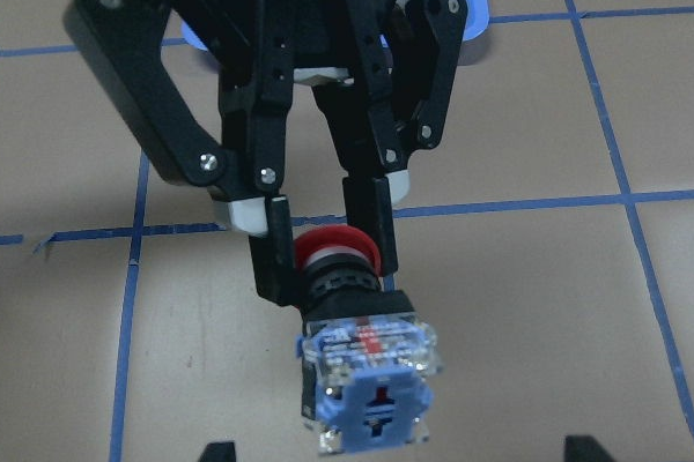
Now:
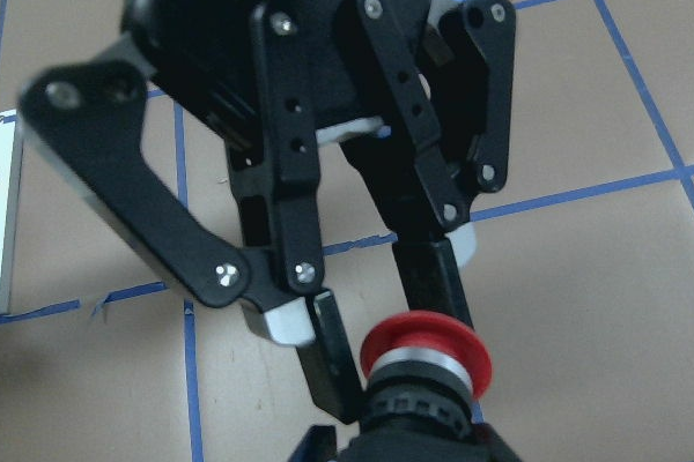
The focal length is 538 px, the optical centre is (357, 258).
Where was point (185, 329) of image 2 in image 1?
[127, 279]
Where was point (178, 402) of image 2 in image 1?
[108, 349]
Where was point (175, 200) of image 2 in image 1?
moved
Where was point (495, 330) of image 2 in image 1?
[430, 321]
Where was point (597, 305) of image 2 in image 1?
[529, 310]
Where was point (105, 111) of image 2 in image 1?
moved
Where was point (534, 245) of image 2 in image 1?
[480, 246]
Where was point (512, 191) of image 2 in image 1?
[465, 191]
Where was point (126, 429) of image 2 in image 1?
[51, 368]
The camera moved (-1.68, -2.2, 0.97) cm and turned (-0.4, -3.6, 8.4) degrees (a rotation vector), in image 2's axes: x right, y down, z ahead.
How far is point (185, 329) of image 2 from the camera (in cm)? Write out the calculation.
Same point in image 1: (127, 279)
Lens distortion: small
With the camera's turn undone = (127, 279) rotated by (0.4, 3.6, -8.4) degrees = (171, 305)
Disparity in y = 305 − 329 = -24 px
Pixels from centre = 305 − 258 = 47 px
Depth = (focal length × move down − pixels from centre × move ahead) / disparity = (538 × (-2.2) − 47 × 0.97) / (-24) = (-1183.6 − 45.59) / (-24) = -1229.19 / (-24) = 51.2 cm
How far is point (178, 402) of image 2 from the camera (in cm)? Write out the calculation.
Same point in image 1: (108, 349)
Lens distortion: small
With the camera's turn undone = (108, 349) rotated by (0.4, 3.6, -8.4) degrees = (163, 375)
Disparity in y = 375 − 402 = -27 px
Pixels from centre = 375 − 258 = 117 px
Depth = (focal length × move down − pixels from centre × move ahead) / disparity = (538 × (-2.2) − 117 × 0.97) / (-27) = (-1183.6 − 113.49) / (-27) = -1297.09 / (-27) = 48.0 cm
